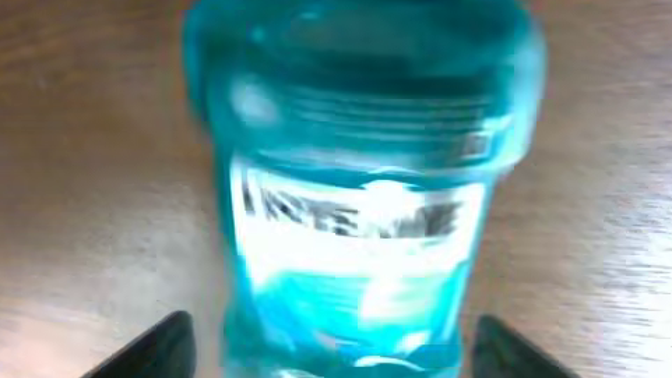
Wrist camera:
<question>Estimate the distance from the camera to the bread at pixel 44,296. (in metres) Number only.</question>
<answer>No bread visible</answer>
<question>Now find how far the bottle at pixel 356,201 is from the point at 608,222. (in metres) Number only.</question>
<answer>0.075</answer>
